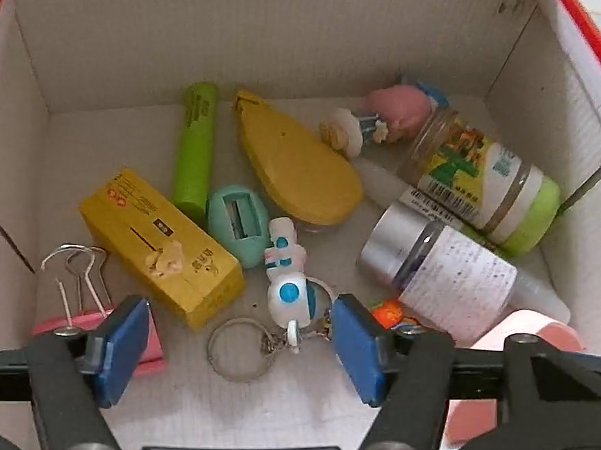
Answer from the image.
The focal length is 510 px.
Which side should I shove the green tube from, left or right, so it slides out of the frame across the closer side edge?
Right.
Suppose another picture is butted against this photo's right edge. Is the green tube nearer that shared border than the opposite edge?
No.
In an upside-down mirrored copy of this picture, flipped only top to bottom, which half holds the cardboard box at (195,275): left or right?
Left.
